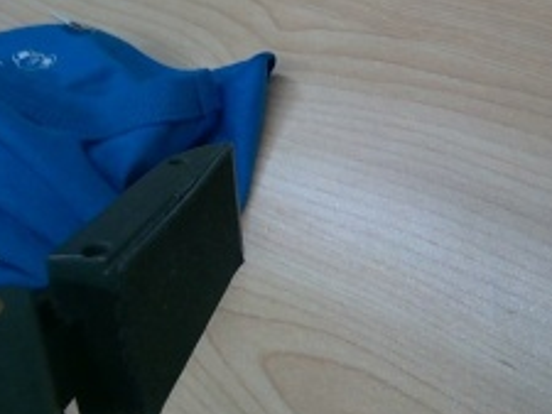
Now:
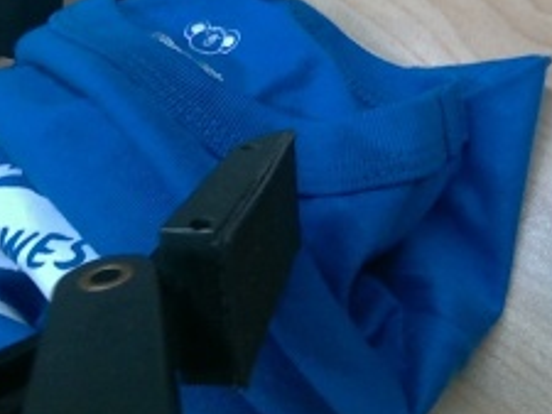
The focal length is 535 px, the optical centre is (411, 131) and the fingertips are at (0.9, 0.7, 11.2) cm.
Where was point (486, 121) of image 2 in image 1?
[230, 95]
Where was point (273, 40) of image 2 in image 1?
[81, 59]
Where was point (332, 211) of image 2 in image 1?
[112, 148]
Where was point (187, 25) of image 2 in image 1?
[14, 53]
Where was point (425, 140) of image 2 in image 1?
[177, 99]
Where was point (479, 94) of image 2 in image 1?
[227, 79]
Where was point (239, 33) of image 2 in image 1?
[55, 56]
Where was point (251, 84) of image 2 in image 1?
[63, 82]
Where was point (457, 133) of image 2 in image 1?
[209, 102]
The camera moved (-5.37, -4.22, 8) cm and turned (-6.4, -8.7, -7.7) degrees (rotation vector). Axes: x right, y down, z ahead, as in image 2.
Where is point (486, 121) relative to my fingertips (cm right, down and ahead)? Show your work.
Same point in image 1: (230, 95)
Lens distortion: small
With the camera's turn undone = (230, 95) rotated by (6.4, 8.7, 7.7) degrees = (325, 19)
Disparity in x = 325 - 486 = -161 px
Pixels from centre = 325 - 411 = -86 px
Depth = (focal length * move right - pixels from centre * move ahead) / disparity = (535 * (-5.37) - (-86) * 8) / (-161) = (-2872.95 - (-688)) / (-161) = -2184.95 / (-161) = 13.6 cm
Right of the camera = (x - centre x) * depth / focal length = (486 - 411) * 13.6 / 535 = 1.9 cm
Down from the camera = (y - centre y) * depth / focal length = (121 - 131) * 13.6 / 535 = -0.3 cm
Offset = (right, down, depth) - fingertips = (1.9, -0.3, 13.6) - (0.9, 0.7, 11.2) = (1.0, -1.0, 2.4) cm
Would the fingertips close on that exact spot? no
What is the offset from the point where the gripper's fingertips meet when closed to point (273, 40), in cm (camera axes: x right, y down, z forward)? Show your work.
Same point in image 1: (81, 59)
Lens distortion: small
With the camera's turn undone = (81, 59) rotated by (6.4, 8.7, 7.7) degrees = (193, -32)
Disparity in x = 193 - 273 = -80 px
Pixels from centre = 193 - 411 = -218 px
Depth = (focal length * move right - pixels from centre * move ahead) / disparity = (535 * (-5.37) - (-218) * 8) / (-80) = (-2872.95 - (-1744)) / (-80) = -1128.95 / (-80) = 14.1 cm
Right of the camera = (x - centre x) * depth / focal length = (273 - 411) * 14.1 / 535 = -3.6 cm
Down from the camera = (y - centre y) * depth / focal length = (40 - 131) * 14.1 / 535 = -2.4 cm
Offset = (right, down, depth) - fingertips = (-3.6, -2.4, 14.1) - (0.9, 0.7, 11.2) = (-4.5, -3.1, 2.9) cm
Would the fingertips close on that exact spot? no
